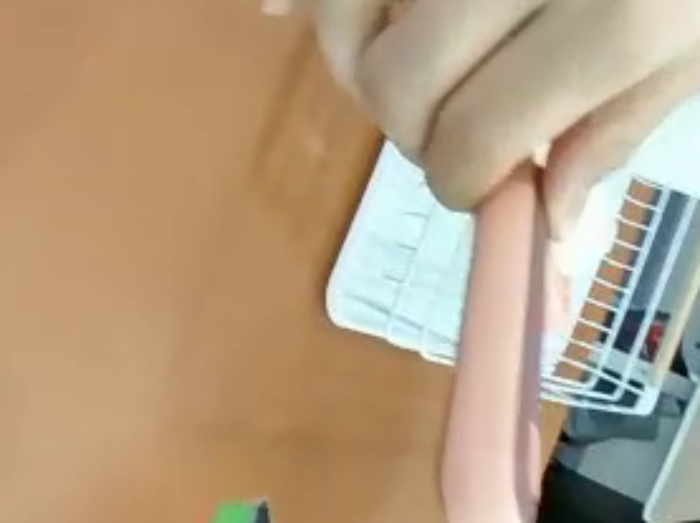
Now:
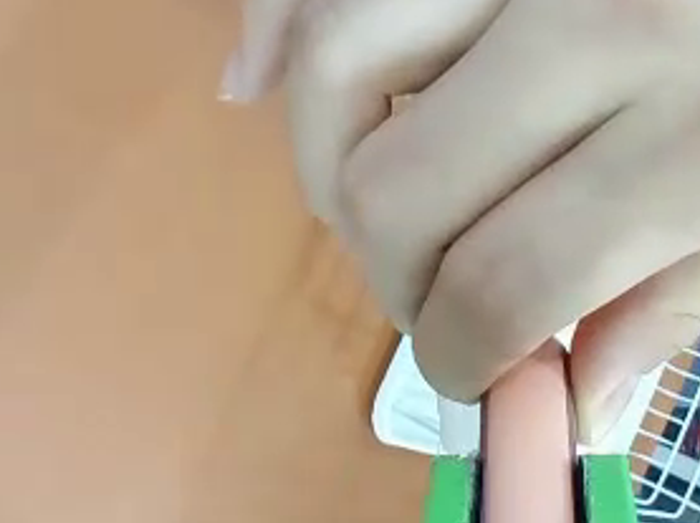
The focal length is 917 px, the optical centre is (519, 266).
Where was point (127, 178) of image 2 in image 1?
[105, 83]
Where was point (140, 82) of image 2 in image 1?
out of view
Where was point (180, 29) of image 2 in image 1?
out of view
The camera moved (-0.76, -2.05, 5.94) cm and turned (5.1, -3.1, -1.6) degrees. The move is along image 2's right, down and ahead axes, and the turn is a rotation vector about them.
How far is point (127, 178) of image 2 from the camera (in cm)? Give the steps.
Match in image 1: (105, 83)
Lens distortion: too large to triangulate
Depth by eye ≈ 40.5 cm
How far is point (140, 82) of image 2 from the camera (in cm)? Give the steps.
Match in image 1: out of view, so can't triangulate
Depth by eye ≈ 39.5 cm
